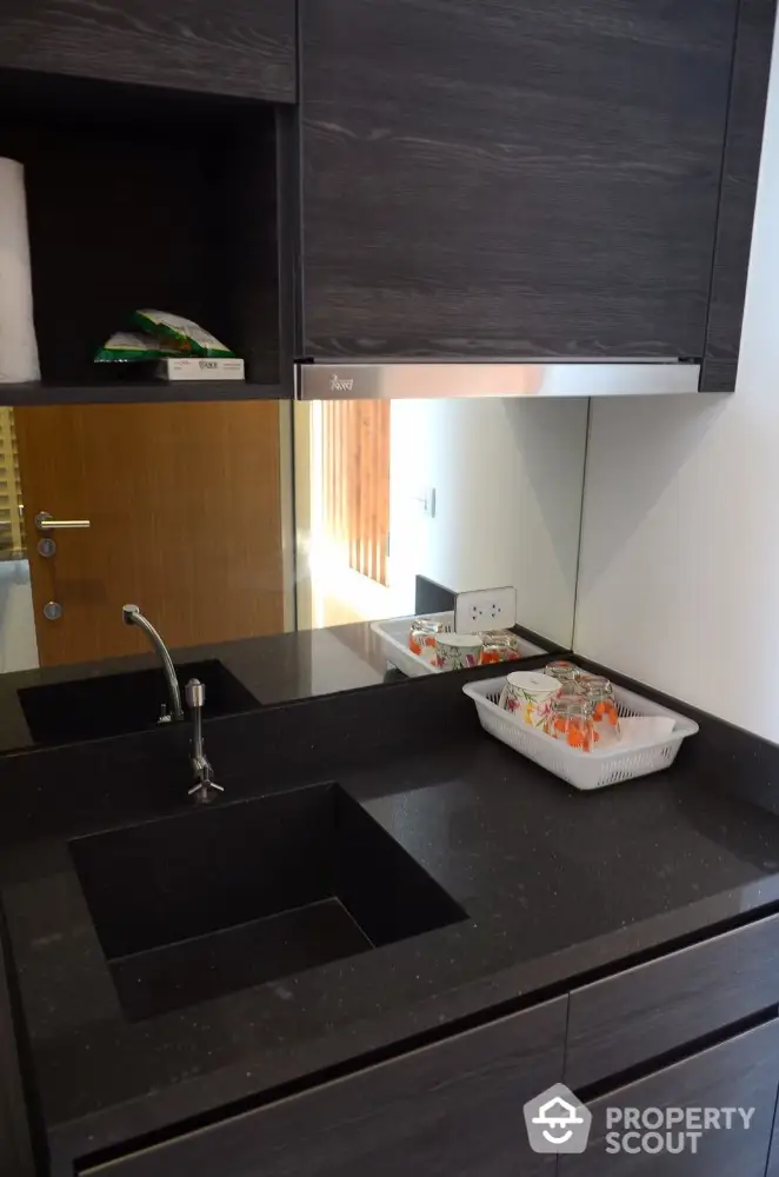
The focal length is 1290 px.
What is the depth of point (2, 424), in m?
1.837
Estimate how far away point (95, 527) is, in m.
1.963
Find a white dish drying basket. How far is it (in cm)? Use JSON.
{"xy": [576, 758], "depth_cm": 203.9}
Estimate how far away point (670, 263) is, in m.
1.907
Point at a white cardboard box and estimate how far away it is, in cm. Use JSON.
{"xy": [201, 368], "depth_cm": 171.7}
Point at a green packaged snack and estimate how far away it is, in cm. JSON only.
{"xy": [180, 333], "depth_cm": 174.4}
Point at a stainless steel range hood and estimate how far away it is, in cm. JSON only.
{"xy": [493, 380], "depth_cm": 181.3}
